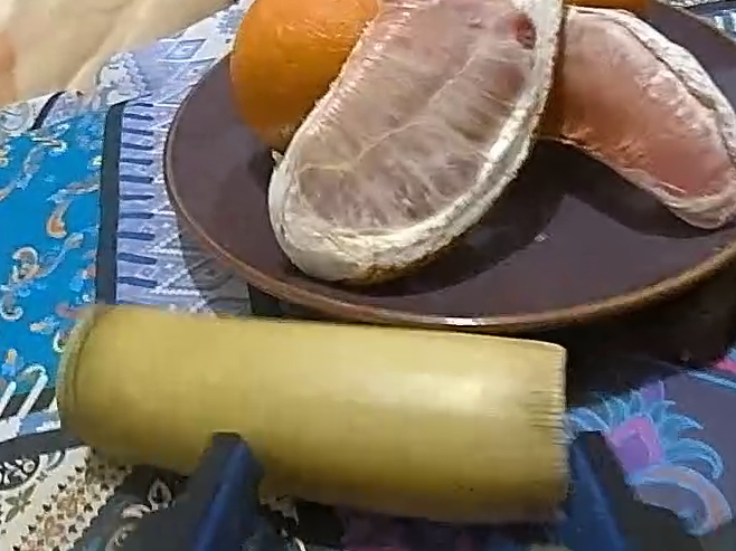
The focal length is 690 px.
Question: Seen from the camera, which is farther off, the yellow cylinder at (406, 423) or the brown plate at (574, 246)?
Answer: the brown plate

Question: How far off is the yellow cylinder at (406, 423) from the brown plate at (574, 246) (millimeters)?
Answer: ~76 millimeters

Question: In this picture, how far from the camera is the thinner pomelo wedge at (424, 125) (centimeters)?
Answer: ~15.7 centimeters

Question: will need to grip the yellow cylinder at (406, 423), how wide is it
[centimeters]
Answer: ~3.4 centimeters

